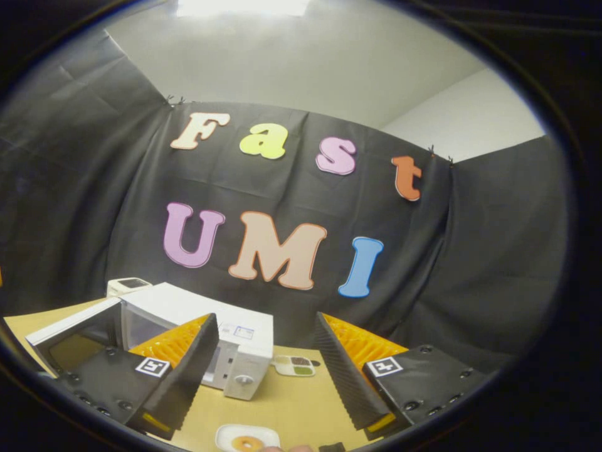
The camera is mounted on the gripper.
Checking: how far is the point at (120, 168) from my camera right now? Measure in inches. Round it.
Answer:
29in.
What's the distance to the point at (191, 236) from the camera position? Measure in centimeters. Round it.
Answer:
The camera is 82cm from the point at (191, 236).
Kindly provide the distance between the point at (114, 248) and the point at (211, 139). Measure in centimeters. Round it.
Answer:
~85cm
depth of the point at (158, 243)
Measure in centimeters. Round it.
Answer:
Looks like 79cm.
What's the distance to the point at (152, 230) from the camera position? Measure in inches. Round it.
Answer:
31in from the camera.
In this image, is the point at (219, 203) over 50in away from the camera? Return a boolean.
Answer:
false
